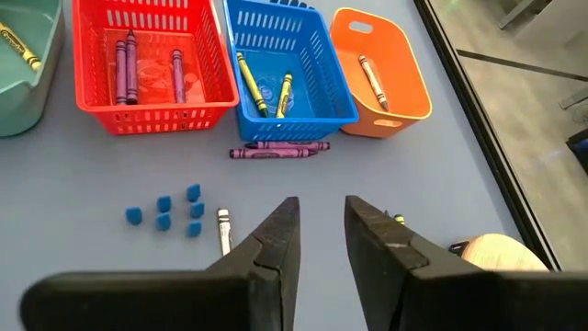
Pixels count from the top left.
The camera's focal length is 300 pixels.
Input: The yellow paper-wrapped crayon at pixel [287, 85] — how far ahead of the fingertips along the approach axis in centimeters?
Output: 25.0 cm
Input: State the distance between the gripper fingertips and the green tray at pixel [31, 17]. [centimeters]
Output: 33.3 cm
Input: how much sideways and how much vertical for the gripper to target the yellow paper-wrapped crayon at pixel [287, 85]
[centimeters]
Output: 1.9 cm to the left / 2.1 cm up
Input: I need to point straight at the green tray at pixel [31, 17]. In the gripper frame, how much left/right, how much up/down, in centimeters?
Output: 24.9 cm to the left / 8.7 cm up
